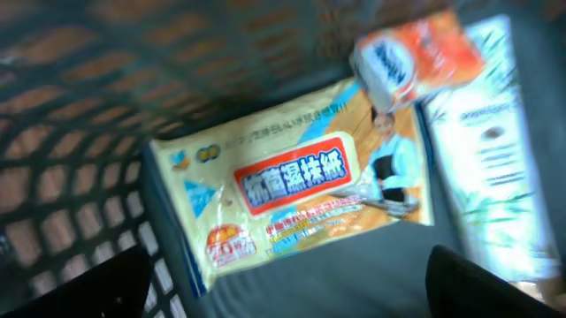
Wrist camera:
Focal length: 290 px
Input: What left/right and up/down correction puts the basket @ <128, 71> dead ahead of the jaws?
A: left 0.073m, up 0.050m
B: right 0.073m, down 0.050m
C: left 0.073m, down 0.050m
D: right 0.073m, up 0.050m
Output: A: left 0.073m, up 0.050m
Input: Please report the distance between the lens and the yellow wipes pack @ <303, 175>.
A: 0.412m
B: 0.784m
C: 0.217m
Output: C: 0.217m
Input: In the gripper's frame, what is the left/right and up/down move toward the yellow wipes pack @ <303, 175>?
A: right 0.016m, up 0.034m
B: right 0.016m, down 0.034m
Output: B: right 0.016m, down 0.034m
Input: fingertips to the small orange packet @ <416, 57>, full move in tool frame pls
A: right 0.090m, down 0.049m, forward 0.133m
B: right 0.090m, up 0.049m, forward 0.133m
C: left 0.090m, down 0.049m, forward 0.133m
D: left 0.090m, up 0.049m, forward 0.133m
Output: B: right 0.090m, up 0.049m, forward 0.133m
